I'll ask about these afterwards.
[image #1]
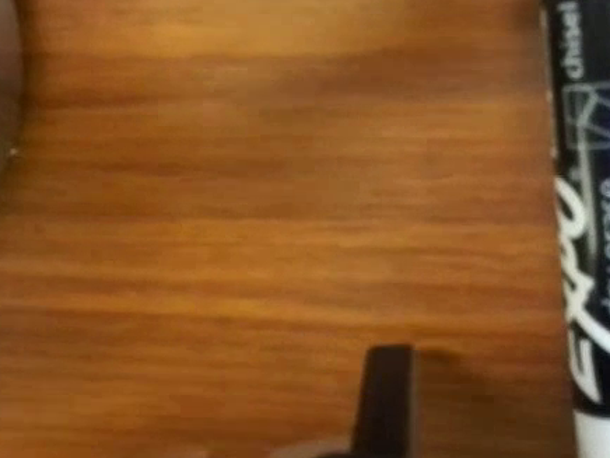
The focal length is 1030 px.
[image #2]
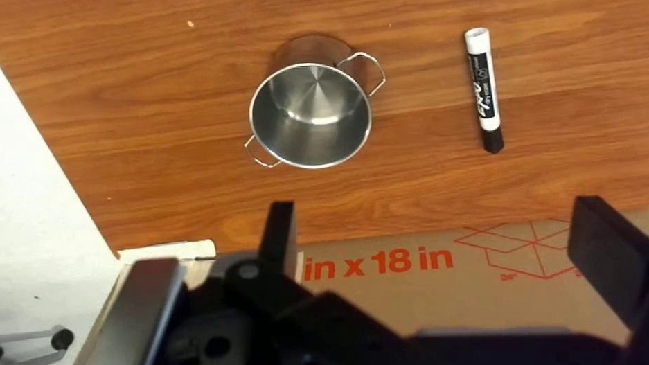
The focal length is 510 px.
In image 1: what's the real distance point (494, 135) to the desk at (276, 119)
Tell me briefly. Looks like 39 mm.
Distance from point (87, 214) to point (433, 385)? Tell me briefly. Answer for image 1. About 72 mm.
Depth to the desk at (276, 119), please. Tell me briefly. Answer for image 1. It's roughly 187 mm from the lens.
